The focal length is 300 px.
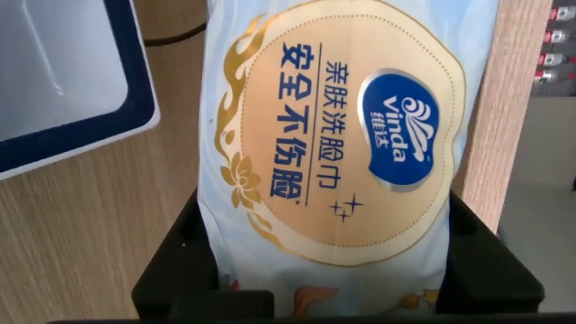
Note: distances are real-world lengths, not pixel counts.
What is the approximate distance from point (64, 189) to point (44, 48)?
0.285 feet

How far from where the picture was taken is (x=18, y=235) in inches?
6.90

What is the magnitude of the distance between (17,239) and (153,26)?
0.17 m

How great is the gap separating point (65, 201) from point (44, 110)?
6.3 centimetres

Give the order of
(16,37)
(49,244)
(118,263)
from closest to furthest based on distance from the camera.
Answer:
(16,37), (49,244), (118,263)

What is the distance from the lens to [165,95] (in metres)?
0.26

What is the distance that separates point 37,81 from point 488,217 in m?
0.32

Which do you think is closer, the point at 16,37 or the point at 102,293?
the point at 16,37

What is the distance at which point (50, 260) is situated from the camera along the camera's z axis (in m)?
0.19

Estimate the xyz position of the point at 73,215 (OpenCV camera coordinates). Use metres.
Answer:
(-0.147, 0.037, 0.202)

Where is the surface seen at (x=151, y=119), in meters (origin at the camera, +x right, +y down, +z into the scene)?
(-0.078, -0.024, 0.170)

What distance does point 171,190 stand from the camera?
27.9 cm

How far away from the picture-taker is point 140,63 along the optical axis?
0.16 metres

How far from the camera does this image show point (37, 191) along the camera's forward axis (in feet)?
0.59

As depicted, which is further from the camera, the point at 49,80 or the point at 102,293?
the point at 102,293

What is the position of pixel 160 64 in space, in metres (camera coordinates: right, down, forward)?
(-0.106, -0.081, 0.246)

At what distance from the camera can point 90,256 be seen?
0.22 m

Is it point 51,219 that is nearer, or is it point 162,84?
point 51,219

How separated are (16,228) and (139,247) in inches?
3.70

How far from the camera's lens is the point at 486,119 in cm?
21.0

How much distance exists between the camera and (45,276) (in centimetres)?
19.2

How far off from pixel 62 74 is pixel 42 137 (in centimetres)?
5.7

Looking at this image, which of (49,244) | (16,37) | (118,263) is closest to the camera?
(16,37)
